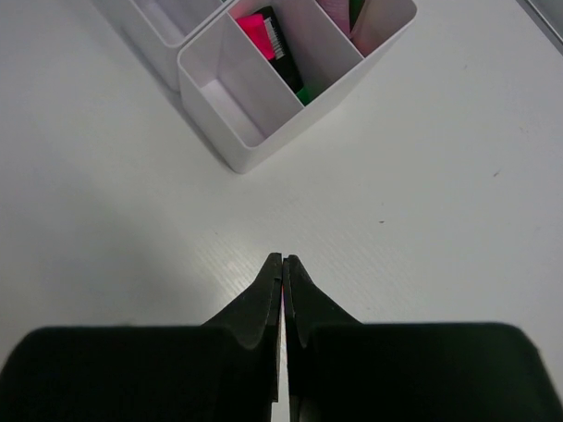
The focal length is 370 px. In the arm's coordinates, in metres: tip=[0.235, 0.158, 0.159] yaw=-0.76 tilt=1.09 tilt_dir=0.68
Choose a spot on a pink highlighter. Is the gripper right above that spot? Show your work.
Pink highlighter: at (255, 26)
Going straight down, the gripper lands at: (236, 275)
Gap right in the image ≈ 0.002 m
Gap up in the image ≈ 0.181 m
Image right, in the arm's axes = (cos(yaw), sin(yaw)) = (cos(-0.76), sin(-0.76)) = (0.725, -0.689)
Image up, in the arm's axes = (-sin(yaw), cos(yaw)) = (0.689, 0.725)
Move = gap right · image right + gap up · image up = 0.002 · (0.725, -0.689) + 0.181 · (0.689, 0.725) = (0.126, 0.130) m
Target = tip + move = (0.235, 0.158) + (0.126, 0.130) = (0.361, 0.288) m
Distance to move = √(0.126² + 0.130²) = 0.181 m
Lined up (within 0.02 m)? 0.181 ≥ 0.02, so no
